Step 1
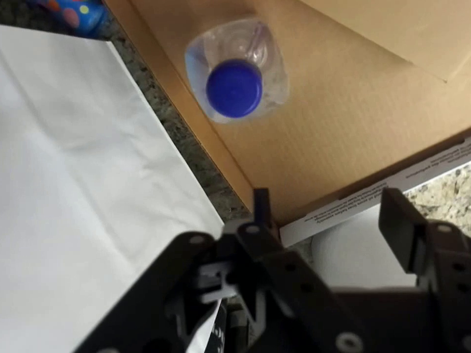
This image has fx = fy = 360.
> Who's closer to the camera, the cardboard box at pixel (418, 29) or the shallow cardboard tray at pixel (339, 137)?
The cardboard box.
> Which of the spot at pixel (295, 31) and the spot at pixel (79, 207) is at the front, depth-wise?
The spot at pixel (79, 207).
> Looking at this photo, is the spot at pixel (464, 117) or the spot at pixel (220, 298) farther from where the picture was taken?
The spot at pixel (464, 117).
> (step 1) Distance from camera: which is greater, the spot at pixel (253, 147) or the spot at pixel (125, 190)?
The spot at pixel (253, 147).
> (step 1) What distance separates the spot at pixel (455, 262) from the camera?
Around 9.4 centimeters.
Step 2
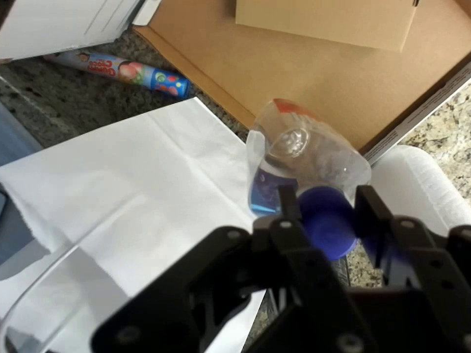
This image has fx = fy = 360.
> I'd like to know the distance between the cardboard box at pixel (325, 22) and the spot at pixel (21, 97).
Around 42.6 centimeters.
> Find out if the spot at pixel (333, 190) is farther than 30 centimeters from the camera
Nope.
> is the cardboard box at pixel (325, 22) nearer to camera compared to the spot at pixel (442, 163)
Yep.
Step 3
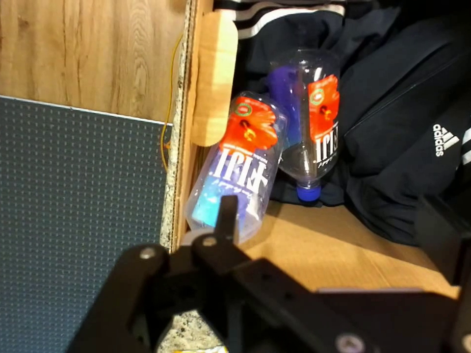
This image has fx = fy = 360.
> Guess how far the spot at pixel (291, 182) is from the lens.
Around 45.5 centimeters.
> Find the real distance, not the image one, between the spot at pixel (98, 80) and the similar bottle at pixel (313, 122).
Around 120.0 centimeters.
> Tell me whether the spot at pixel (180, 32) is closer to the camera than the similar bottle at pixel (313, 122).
Nope.
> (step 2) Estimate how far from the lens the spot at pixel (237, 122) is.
Around 60.3 centimeters.
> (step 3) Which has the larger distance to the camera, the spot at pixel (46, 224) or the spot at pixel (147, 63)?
The spot at pixel (46, 224).
